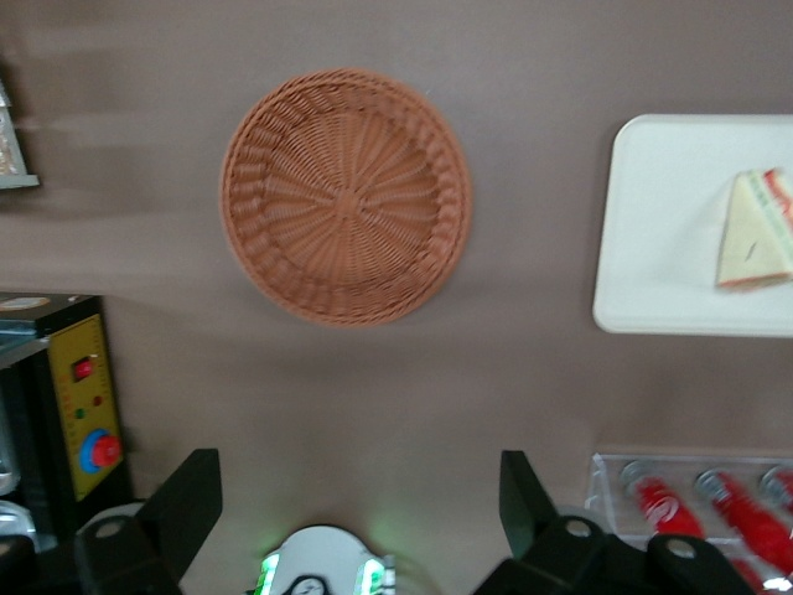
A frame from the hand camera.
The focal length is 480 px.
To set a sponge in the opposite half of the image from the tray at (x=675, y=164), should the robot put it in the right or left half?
left
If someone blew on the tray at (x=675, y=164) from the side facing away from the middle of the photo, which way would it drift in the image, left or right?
left
